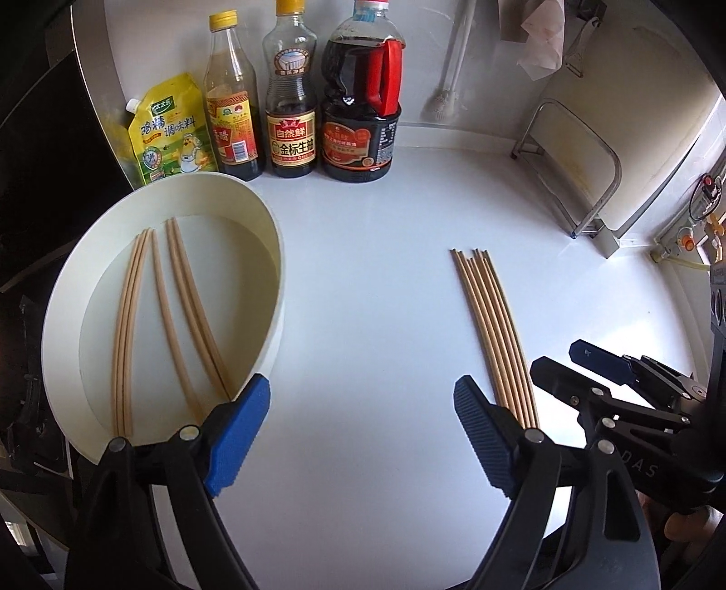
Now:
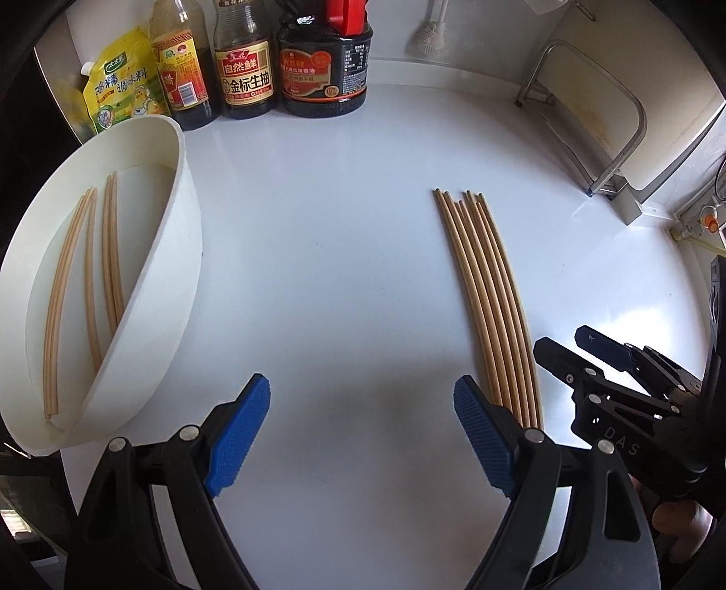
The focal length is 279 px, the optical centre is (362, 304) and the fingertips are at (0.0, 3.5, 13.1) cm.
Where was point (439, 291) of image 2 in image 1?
[456, 335]
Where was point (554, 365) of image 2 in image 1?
[556, 387]
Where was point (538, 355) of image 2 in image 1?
[537, 377]
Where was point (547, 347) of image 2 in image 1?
[546, 367]
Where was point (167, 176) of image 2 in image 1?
[233, 227]
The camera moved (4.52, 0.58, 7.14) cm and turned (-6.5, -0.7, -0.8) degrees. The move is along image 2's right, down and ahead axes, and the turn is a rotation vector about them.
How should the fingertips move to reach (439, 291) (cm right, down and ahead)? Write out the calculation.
Same point in image 1: (456, 335)
Lens distortion: too large to triangulate
Depth: about 19.5 cm
Right of the camera = (x - centre x) * depth / focal length = (439 - 362) * 19.5 / 279 = 5.4 cm
Down from the camera = (y - centre y) * depth / focal length = (291 - 304) * 19.5 / 279 = -0.9 cm
From the fingertips = (right, down, depth) - fingertips = (5.4, -0.9, 19.5) - (0.0, 3.5, 13.1) = (5.4, -4.4, 6.4) cm
Is that point where the fingertips would close? no
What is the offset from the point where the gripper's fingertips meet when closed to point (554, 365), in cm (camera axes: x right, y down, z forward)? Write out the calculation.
Same point in image 1: (556, 387)
Lens distortion: too large to triangulate
Depth: about 13.3 cm
Right of the camera: about 11.3 cm
Down from the camera: about 3.6 cm
From the fingertips = (right, down, depth) - fingertips = (11.3, 3.6, 13.3) - (0.0, 3.5, 13.1) = (11.3, 0.1, 0.2) cm
Is that point where the fingertips would close? no
